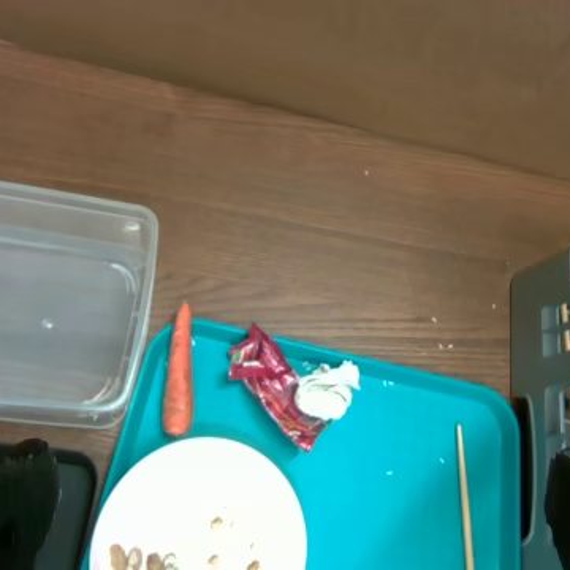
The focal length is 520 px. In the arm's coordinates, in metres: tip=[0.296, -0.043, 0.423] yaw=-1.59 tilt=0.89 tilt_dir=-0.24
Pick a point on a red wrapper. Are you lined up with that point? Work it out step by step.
Red wrapper: pixel (262, 369)
Going straight down, the gripper lands at: (181, 495)
Error right in the image ≈ 0.067 m
Error up in the image ≈ 0.117 m
Image right, in the arm's axes = (cos(yaw), sin(yaw)) = (cos(-1.59), sin(-1.59)) = (-0.019, -1.000)
Image up, in the arm's axes = (-sin(yaw), cos(yaw)) = (1.000, -0.019)
Move = error right · image right + error up · image up = 0.067 · (-0.019, -1.000) + 0.117 · (1.000, -0.019) = (0.116, -0.069) m
Goal = tip + move = (0.296, -0.043) + (0.116, -0.069) = (0.412, -0.112) m
Length of the move = √(0.116² + (-0.069)²) = 0.135 m
Lined up (within 0.02 m)? 0.135 ≥ 0.02, so no
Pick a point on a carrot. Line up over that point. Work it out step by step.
Carrot: pixel (178, 406)
Going straight down, the gripper lands at: (181, 495)
Error right in the image ≈ -0.011 m
Error up in the image ≈ 0.078 m
Image right, in the arm's axes = (cos(yaw), sin(yaw)) = (cos(-1.59), sin(-1.59)) = (-0.019, -1.000)
Image up, in the arm's axes = (-sin(yaw), cos(yaw)) = (1.000, -0.019)
Move = error right · image right + error up · image up = -0.011 · (-0.019, -1.000) + 0.078 · (1.000, -0.019) = (0.078, 0.010) m
Goal = tip + move = (0.296, -0.043) + (0.078, 0.010) = (0.374, -0.033) m
Length of the move = √(0.078² + 0.010²) = 0.079 m
Lined up before the move (within 0.02 m)? 0.079 ≥ 0.02, so no
